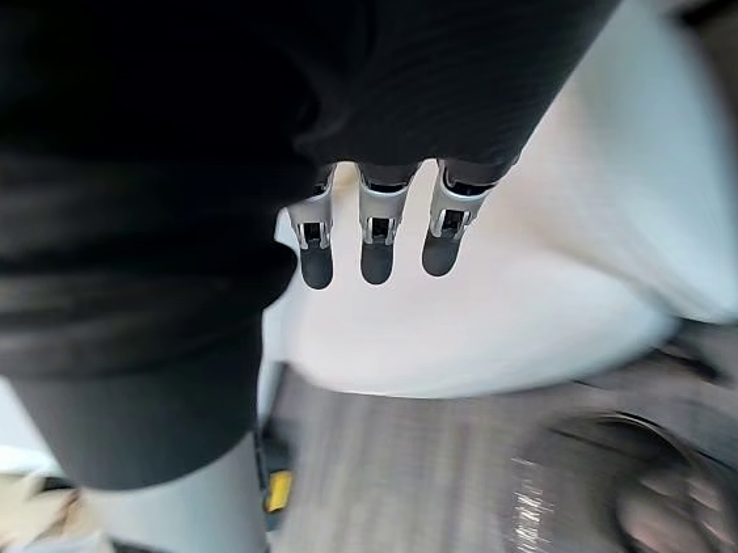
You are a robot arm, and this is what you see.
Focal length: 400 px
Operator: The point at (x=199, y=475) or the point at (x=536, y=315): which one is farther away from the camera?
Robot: The point at (x=536, y=315).
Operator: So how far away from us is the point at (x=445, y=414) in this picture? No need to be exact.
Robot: 94 cm.
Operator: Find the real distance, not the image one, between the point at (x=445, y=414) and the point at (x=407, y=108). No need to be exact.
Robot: 97 cm.
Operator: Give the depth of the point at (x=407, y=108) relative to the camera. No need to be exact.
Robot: 6 cm.
